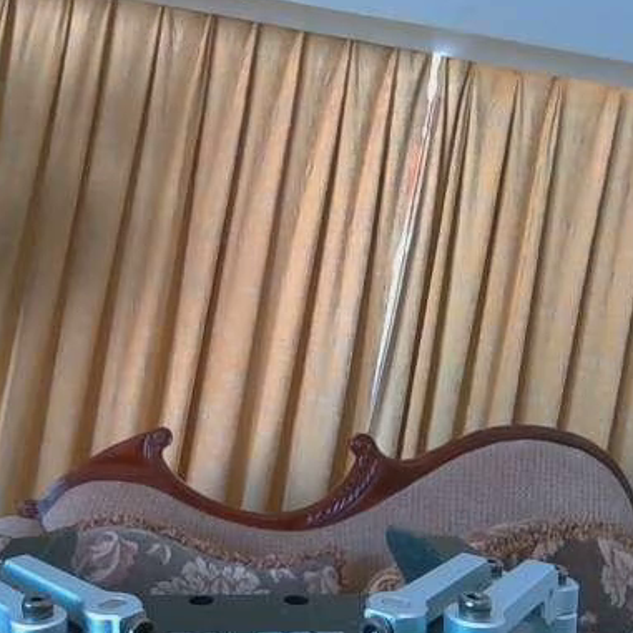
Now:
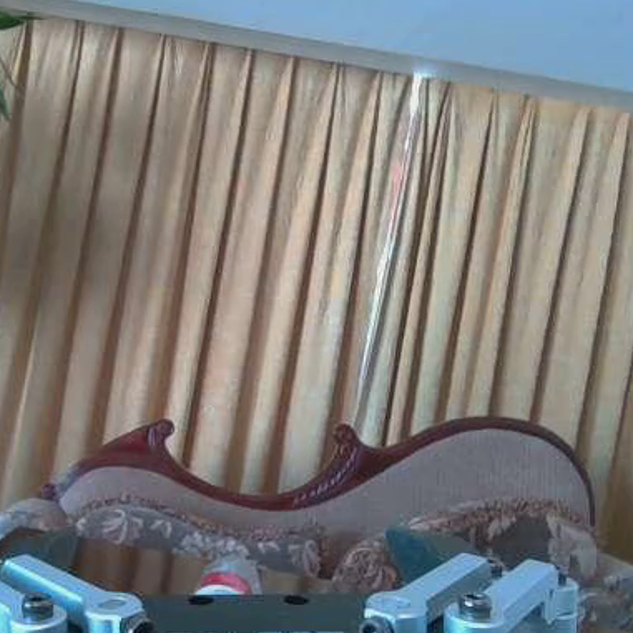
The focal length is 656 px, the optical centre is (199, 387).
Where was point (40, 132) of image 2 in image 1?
[25, 110]
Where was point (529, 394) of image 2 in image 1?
[556, 402]
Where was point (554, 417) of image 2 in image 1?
[583, 427]
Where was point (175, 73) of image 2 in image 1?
[173, 49]
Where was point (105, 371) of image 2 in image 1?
[94, 373]
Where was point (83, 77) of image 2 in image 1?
[73, 51]
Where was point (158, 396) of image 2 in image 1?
[153, 402]
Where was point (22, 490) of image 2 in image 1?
[1, 507]
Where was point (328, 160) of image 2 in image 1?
[339, 145]
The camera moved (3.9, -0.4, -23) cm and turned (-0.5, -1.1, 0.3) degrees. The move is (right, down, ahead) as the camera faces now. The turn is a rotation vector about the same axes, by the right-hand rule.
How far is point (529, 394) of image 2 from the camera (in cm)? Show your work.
Match in image 1: (556, 402)
Lens distortion: small
With the camera's turn undone = (556, 402) rotated by (0.5, 1.1, -0.3) degrees = (573, 394)
Shift in x = 573 − 529 = 44 px
Pixels from centre = 573 − 199 = 374 px
Depth = (focal length × move right − pixels from centre × move ahead) / shift = (656 × 3.9 − 374 × (-23)) / 44 = (2558.4 − (-8602)) / 44 = 11160.4 / 44 = 253.6 cm
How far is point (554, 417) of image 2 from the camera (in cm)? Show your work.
Match in image 1: (583, 427)
Lens distortion: small
With the camera's turn undone = (583, 427) rotated by (0.5, 1.1, -0.3) degrees = (600, 420)
Shift in x = 600 − 554 = 46 px
Pixels from centre = 600 − 199 = 401 px
Depth = (focal length × move right − pixels from centre × move ahead) / shift = (656 × 3.9 − 401 × (-23)) / 46 = (2558.4 − (-9223)) / 46 = 11781.4 / 46 = 256.1 cm
